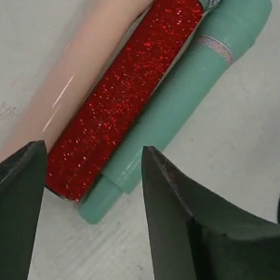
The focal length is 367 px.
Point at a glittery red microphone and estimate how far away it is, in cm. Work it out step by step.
Location: (130, 92)
Endpoints: (114, 59), (157, 87)
Size in pixels = √((157 - 114)² + (87 - 59)²) = 51 px
Physical size ≈ 4.0 cm
Distance from the camera = focal length × physical size / size in pixels = 367 × 4.0 / 51 = 28.8 cm
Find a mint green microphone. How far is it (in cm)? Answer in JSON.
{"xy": [185, 101], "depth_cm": 29.0}
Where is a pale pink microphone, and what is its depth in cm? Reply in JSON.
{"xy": [87, 60], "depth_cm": 27.6}
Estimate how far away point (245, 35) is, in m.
0.296
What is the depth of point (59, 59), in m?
0.281
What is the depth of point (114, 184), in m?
0.278
